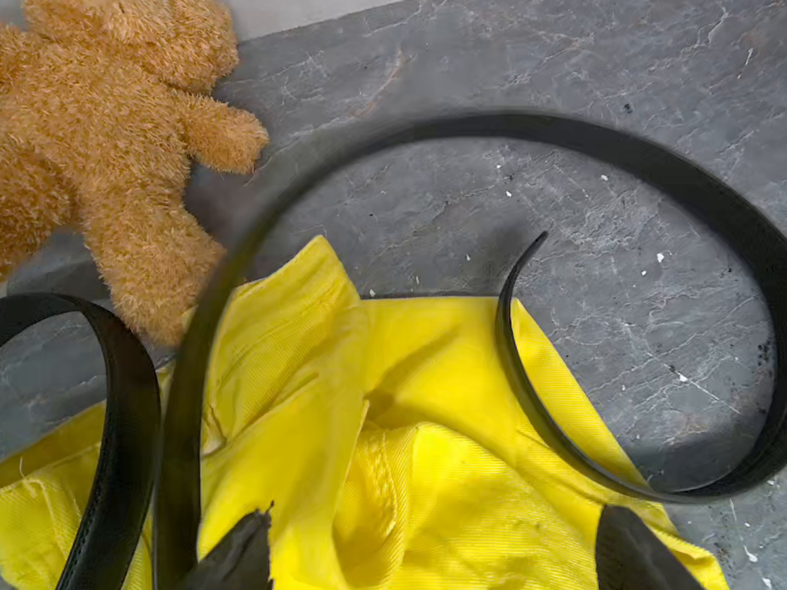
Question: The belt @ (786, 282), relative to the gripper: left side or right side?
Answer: Right

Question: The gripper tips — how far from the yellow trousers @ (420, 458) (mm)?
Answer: Roughly 166 mm

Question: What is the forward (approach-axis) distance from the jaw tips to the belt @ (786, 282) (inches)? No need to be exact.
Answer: Roughly 8 in

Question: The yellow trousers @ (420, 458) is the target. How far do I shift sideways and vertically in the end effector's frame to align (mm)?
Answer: 8 mm left and 110 mm down

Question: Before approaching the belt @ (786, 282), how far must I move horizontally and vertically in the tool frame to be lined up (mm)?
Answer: 226 mm right and 55 mm down

